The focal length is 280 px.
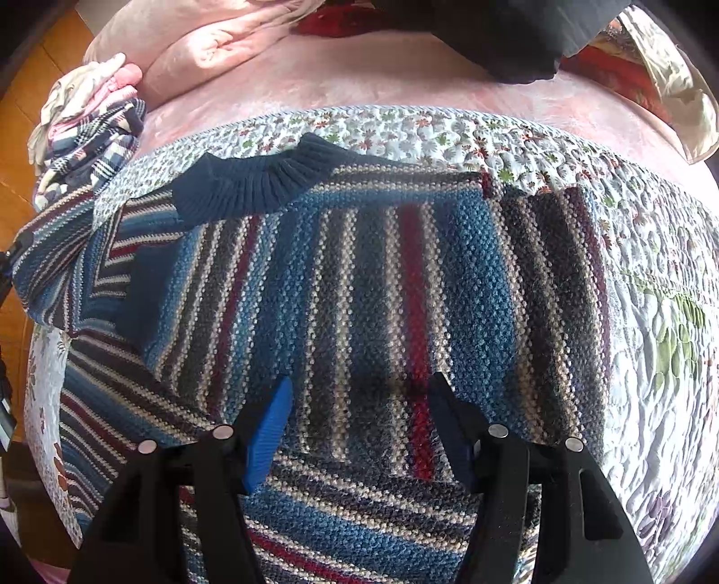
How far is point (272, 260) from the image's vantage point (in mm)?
168

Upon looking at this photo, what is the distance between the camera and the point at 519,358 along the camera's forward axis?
0.12 m

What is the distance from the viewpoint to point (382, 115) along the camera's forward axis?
0.22 metres

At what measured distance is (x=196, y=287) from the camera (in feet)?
0.57

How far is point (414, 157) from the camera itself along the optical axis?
0.20 m

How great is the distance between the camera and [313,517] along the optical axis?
0.12 meters

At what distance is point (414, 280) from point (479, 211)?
5.8cm

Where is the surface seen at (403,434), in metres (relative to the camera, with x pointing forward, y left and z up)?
(0.119, -0.021, -0.060)

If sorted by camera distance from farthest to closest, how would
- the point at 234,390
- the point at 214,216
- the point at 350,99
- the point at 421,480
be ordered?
1. the point at 350,99
2. the point at 214,216
3. the point at 234,390
4. the point at 421,480

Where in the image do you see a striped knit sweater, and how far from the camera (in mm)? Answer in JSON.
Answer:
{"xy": [359, 287], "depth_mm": 150}

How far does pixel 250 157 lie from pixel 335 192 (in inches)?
4.62

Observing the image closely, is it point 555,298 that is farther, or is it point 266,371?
point 266,371

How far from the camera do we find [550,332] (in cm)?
11.1

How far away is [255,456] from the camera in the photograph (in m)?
0.07

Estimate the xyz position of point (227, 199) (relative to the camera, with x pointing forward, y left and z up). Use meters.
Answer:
(0.205, 0.114, 0.092)

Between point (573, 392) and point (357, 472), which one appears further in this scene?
point (357, 472)

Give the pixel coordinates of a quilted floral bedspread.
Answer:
(652, 314)

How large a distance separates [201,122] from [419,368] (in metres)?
0.46

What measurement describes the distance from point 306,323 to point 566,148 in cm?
27.4
